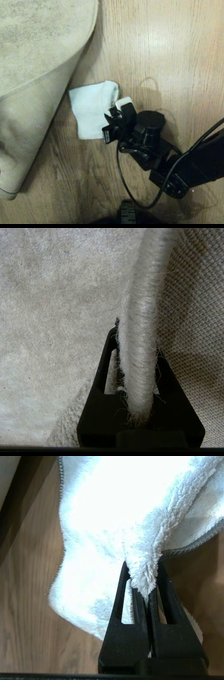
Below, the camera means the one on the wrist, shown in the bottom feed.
Comparing the surface at (x=5, y=476) and the surface at (x=77, y=651), the more distant object is the surface at (x=77, y=651).
The distance separating the surface at (x=5, y=476) and the surface at (x=77, y=651) is roughly 224 mm.
The vector from the surface at (x=83, y=538) to the surface at (x=74, y=533) has a length of 11 mm.
